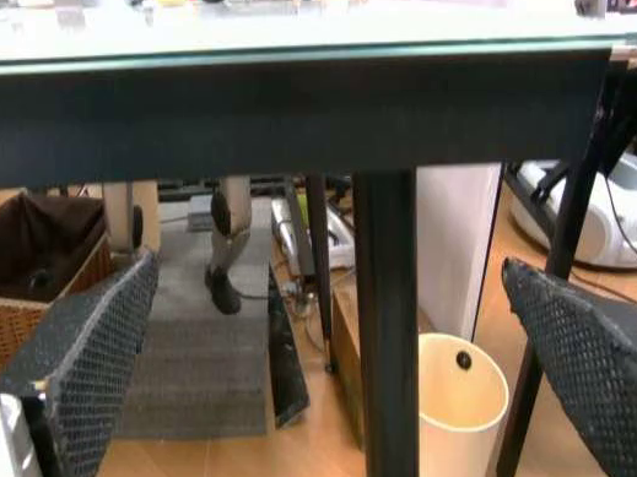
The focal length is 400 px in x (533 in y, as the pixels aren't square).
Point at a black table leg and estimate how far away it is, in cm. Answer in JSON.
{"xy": [384, 195], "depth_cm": 26.5}
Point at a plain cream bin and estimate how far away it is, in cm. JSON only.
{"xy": [464, 390], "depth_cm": 90.6}
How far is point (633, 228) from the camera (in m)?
1.46
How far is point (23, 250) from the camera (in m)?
1.27
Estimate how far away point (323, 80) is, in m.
0.17
